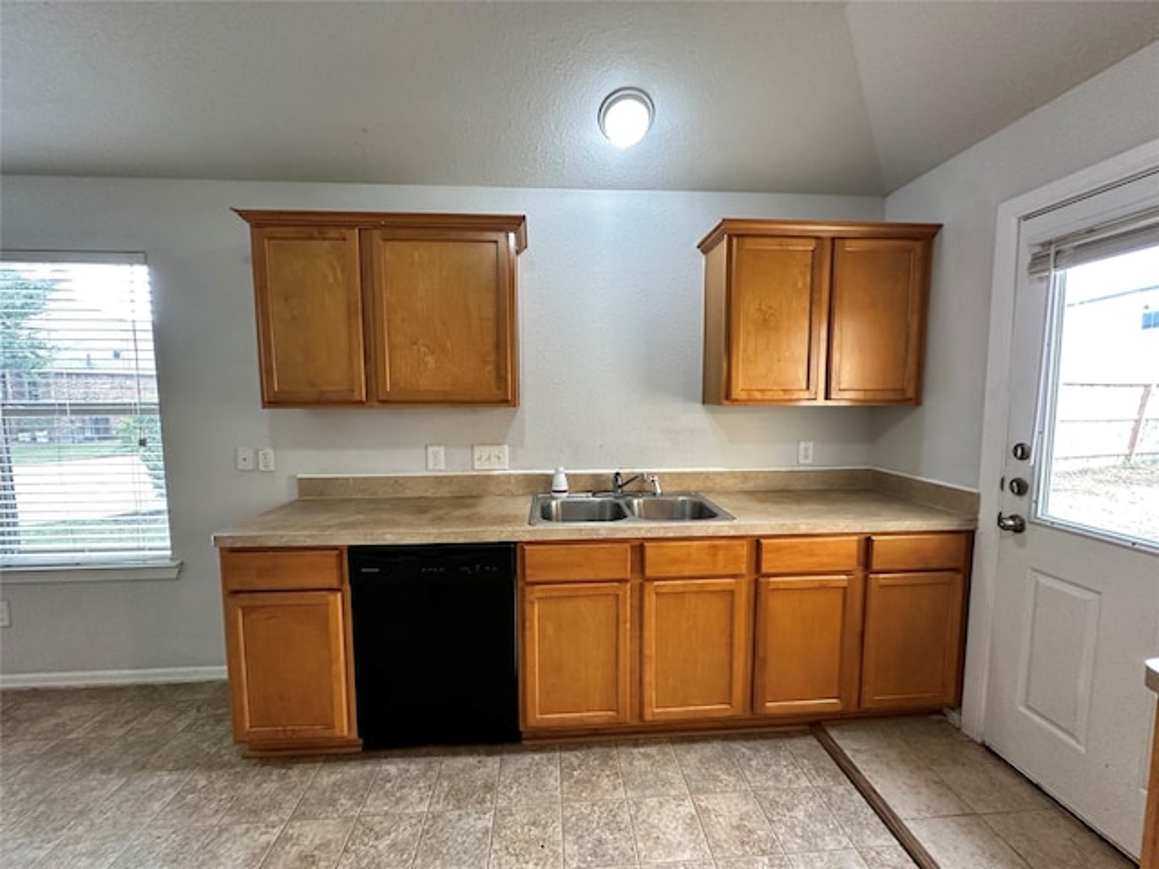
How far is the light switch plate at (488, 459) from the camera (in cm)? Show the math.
Opposite edges: (472, 457), (509, 457)
True span ≈ 19.0 cm
Span in the image = 509 - 472 = 37 px
Focal length ≈ 480 px
Distance = focal length × true span / span in the image = 480 × 19.0 / 37 = 246.5 cm
